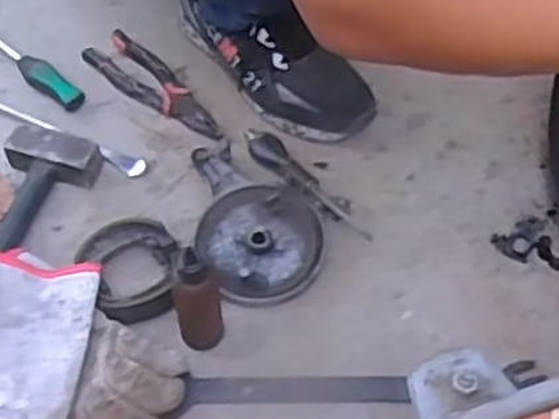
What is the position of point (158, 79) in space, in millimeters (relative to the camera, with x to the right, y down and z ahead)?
(-131, -140, 913)

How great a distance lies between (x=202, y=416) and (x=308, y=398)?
95 millimetres

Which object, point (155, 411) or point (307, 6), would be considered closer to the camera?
point (307, 6)

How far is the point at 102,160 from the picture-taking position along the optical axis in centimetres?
85.3

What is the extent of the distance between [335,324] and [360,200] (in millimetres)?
137

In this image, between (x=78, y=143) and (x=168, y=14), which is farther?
(x=168, y=14)

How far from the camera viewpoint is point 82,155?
0.825 meters

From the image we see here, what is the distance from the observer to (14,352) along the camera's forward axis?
70.4 cm

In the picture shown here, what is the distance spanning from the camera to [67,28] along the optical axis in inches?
37.65

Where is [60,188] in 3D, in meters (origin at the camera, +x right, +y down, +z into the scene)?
(-0.220, -0.021, 0.847)

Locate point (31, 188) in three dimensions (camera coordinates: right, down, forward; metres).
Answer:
(-0.242, -0.020, 0.822)

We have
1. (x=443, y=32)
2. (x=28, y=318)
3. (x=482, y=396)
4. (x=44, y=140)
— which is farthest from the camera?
(x=44, y=140)

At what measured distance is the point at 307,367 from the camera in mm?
744

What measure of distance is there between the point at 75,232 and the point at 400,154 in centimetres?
33.8

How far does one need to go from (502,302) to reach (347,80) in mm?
273

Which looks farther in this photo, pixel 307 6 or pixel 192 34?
pixel 192 34

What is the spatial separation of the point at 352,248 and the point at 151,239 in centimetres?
18.9

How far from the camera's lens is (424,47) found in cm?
58.0

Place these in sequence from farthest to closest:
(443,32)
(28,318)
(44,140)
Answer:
(44,140), (28,318), (443,32)

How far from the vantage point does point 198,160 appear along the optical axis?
33.33 inches

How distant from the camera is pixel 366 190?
845 millimetres

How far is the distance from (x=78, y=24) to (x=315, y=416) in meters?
0.522

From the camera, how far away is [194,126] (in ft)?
2.900
